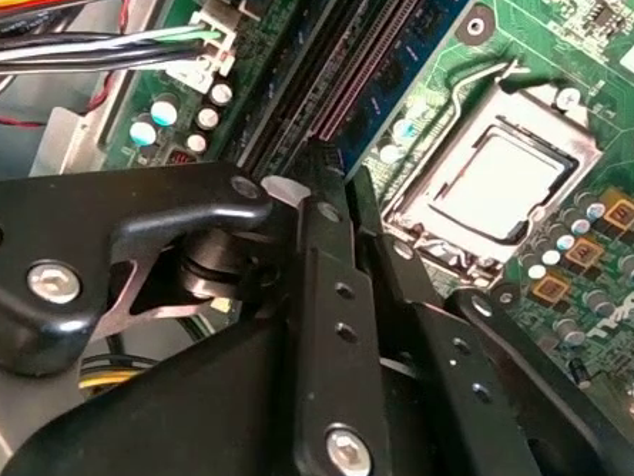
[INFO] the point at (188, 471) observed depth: 6 cm
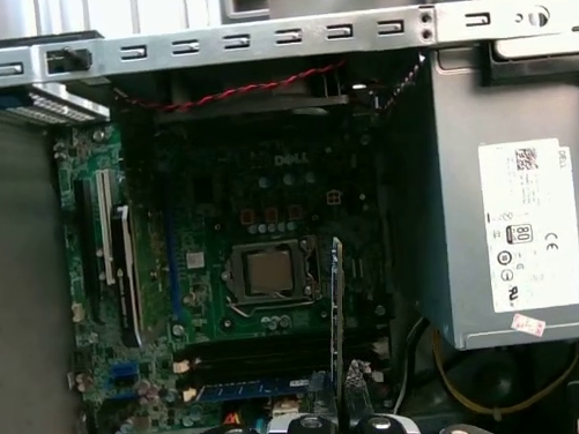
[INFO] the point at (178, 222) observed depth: 36 cm
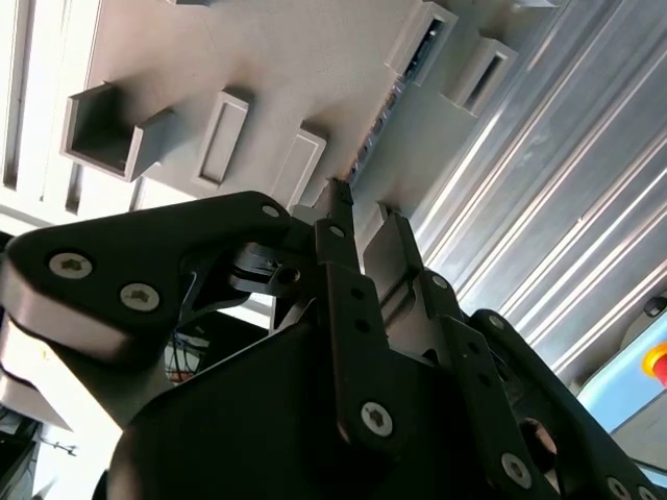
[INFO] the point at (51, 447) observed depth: 157 cm
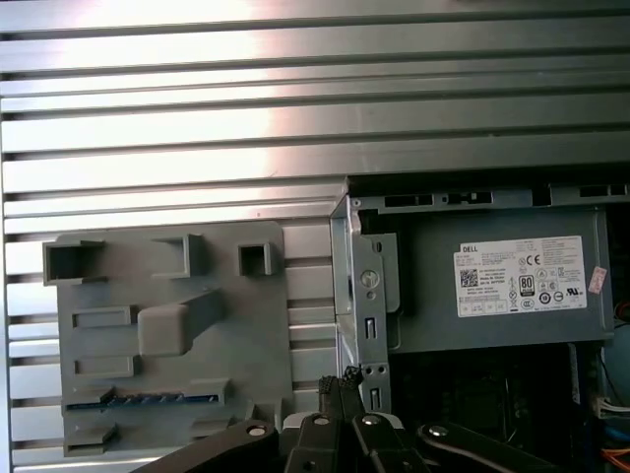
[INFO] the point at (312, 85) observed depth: 39 cm
